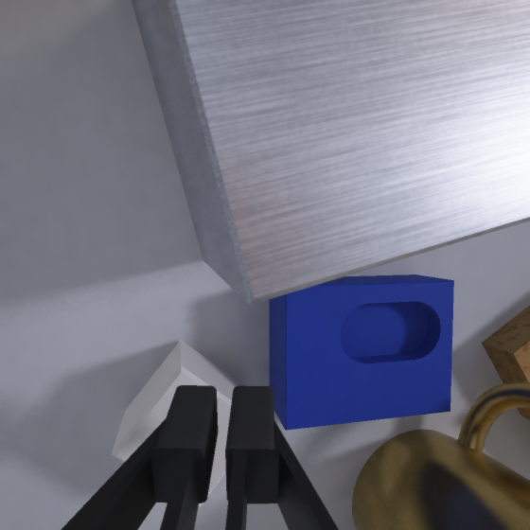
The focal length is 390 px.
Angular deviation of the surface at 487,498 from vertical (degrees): 1
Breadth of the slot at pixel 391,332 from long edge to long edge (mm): 23
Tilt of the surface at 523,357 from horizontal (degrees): 0
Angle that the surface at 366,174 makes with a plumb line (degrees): 90
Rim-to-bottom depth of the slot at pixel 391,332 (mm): 8
